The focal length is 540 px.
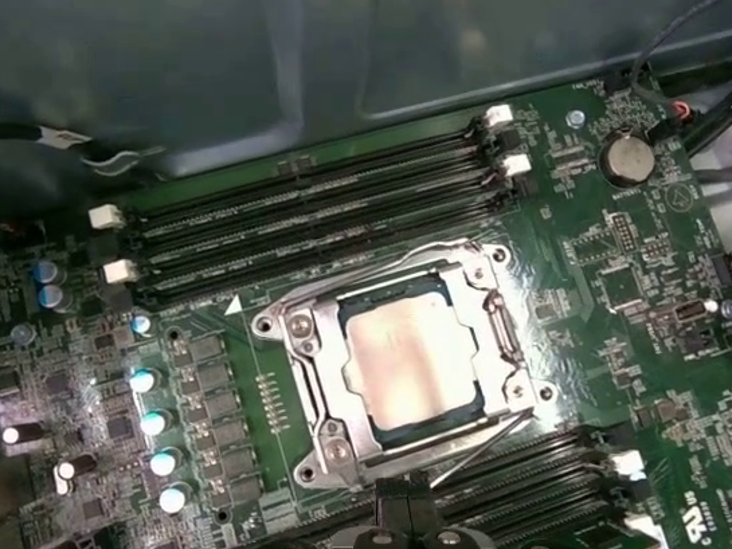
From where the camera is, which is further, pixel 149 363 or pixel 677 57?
pixel 677 57

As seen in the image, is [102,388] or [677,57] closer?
[102,388]

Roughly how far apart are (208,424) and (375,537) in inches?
3.85

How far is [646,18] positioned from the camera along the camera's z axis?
196mm

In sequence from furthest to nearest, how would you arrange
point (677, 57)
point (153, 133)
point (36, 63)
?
point (677, 57)
point (153, 133)
point (36, 63)

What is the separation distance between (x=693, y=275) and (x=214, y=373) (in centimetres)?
19.4

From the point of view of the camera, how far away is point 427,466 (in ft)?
0.627

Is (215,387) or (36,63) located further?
(215,387)

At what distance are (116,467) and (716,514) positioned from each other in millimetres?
224

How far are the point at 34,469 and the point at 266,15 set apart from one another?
0.541ft

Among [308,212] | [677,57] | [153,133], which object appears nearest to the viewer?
[153,133]

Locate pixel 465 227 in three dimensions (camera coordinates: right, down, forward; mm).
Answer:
(39, -18, 210)

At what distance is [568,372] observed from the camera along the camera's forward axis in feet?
0.668

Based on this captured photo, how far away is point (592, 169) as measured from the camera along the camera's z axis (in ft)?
0.726

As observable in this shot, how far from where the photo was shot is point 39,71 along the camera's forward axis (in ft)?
0.438

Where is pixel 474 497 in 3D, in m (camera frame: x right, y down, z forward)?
(0.039, 0.080, 0.188)

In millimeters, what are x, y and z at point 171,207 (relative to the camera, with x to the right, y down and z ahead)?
(-72, -25, 197)

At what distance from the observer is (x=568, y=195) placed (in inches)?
8.58

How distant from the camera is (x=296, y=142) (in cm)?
20.8

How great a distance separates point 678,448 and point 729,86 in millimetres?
174

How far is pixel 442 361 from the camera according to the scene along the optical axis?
19.2 cm

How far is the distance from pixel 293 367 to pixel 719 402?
0.554 feet

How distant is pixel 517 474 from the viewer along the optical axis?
0.192m
